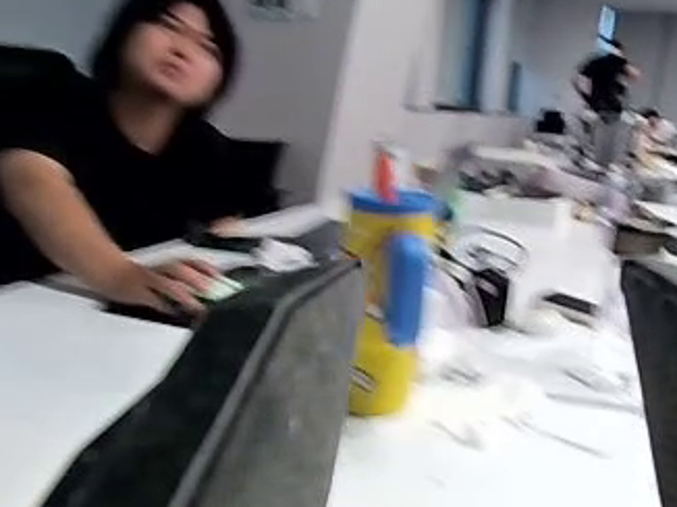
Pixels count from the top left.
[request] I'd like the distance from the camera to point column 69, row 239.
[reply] 94 centimetres
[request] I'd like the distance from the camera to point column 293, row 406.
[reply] 8 centimetres
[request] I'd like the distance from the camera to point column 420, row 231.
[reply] 55 centimetres
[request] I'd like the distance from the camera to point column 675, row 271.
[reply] 8 centimetres
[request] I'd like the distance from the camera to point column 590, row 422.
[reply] 58 centimetres
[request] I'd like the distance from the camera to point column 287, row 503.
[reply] 8 centimetres
